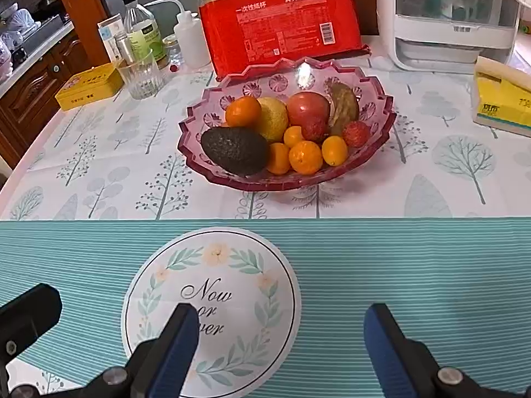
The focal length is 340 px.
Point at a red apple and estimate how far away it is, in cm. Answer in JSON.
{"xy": [305, 107], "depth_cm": 41.4}
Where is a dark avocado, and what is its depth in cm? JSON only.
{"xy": [238, 149], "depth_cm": 36.5}
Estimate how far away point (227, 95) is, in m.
0.474
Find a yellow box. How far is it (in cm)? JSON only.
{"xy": [101, 82], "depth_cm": 63.4}
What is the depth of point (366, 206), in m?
0.382
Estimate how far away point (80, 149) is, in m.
0.561
